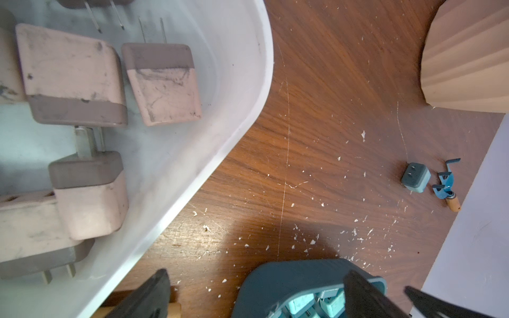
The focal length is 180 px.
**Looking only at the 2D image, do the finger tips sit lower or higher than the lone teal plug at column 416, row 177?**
Lower.

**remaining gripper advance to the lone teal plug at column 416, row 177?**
21.8 cm.

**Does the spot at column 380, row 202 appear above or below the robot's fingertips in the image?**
Above.

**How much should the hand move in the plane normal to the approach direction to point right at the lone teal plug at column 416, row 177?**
Right by 29.4 cm / down by 7.4 cm.

